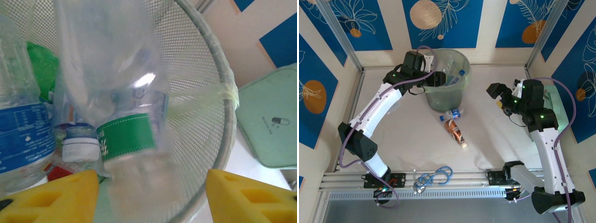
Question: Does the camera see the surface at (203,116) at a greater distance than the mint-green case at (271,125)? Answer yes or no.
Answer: no

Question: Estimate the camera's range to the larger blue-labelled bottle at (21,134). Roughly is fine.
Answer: approx. 14 cm

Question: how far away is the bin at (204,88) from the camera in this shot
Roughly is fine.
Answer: approx. 19 cm

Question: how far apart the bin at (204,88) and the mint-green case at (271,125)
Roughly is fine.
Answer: approx. 42 cm

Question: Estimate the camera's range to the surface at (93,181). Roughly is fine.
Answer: approx. 9 cm

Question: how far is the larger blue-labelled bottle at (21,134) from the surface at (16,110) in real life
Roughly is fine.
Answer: approx. 2 cm

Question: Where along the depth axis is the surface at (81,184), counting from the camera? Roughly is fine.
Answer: approx. 8 cm

